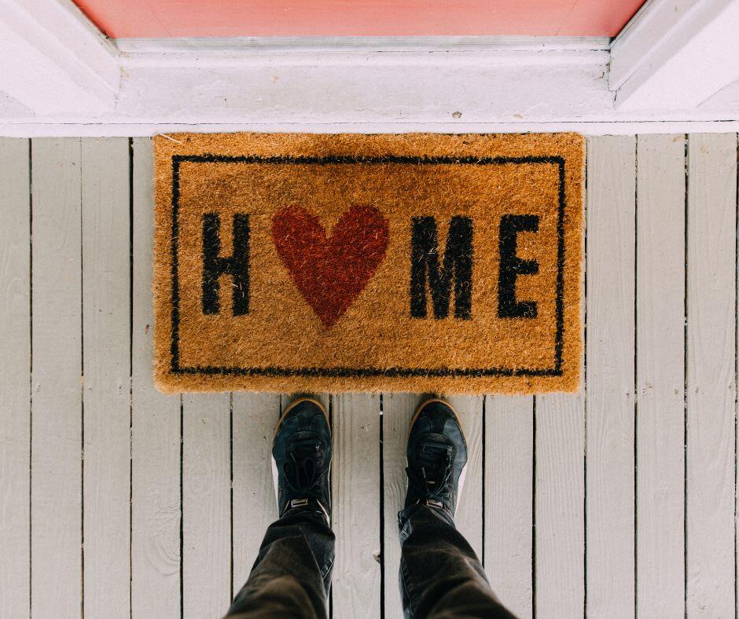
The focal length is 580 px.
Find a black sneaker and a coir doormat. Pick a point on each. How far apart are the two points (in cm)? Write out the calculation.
Black sneaker: pixel (302, 459), depth ≈ 100.3 cm
Coir doormat: pixel (368, 262), depth ≈ 102.3 cm
Difference across the image ≈ 36.2 cm
Depth difference = 102.3 − 100.3 = 2.0 cm
Straight-line distance = √(difference across the image² + depth difference²) = √(36.2² + 2.0²) = 36.3 cm
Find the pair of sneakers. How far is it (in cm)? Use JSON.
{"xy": [314, 459], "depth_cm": 100.9}
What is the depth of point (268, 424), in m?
1.047
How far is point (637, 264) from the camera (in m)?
1.030
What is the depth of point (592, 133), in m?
1.014
